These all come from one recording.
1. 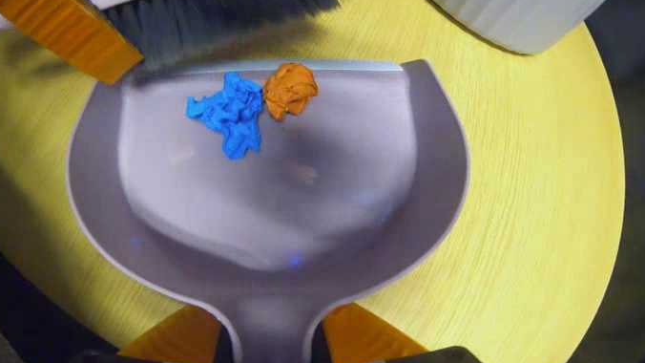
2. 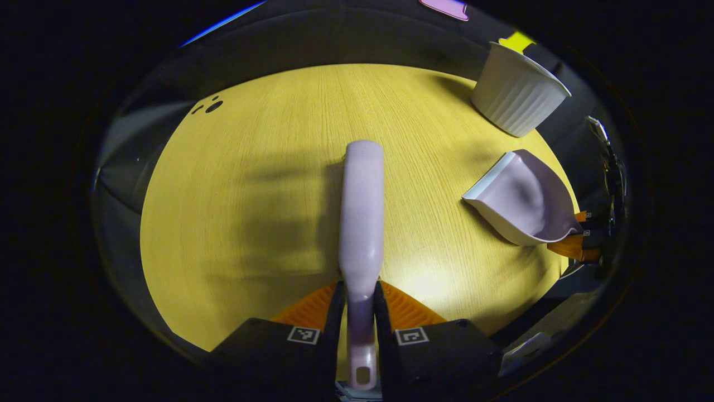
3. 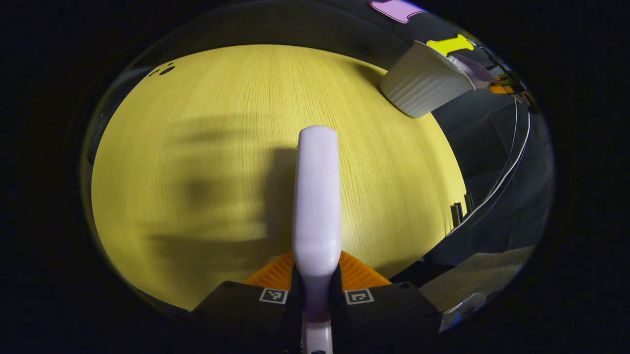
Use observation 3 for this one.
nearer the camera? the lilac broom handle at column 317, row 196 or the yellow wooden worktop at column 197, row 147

The lilac broom handle

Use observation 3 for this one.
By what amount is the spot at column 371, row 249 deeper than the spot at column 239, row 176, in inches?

1.0 inches

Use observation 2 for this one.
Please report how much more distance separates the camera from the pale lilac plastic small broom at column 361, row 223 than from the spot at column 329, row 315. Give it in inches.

1.1 inches

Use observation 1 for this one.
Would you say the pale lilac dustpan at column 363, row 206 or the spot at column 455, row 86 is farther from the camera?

The spot at column 455, row 86

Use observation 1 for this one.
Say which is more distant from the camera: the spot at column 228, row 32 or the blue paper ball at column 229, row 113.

The blue paper ball at column 229, row 113

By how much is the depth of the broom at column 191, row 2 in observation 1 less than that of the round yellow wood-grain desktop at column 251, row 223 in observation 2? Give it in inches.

2.2 inches

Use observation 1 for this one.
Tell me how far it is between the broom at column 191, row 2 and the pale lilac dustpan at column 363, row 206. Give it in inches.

6.3 inches

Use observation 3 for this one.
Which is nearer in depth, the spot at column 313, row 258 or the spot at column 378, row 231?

The spot at column 313, row 258

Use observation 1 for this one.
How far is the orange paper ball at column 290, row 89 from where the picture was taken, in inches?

6.8 inches

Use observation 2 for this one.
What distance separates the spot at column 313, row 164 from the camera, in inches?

8.0 inches

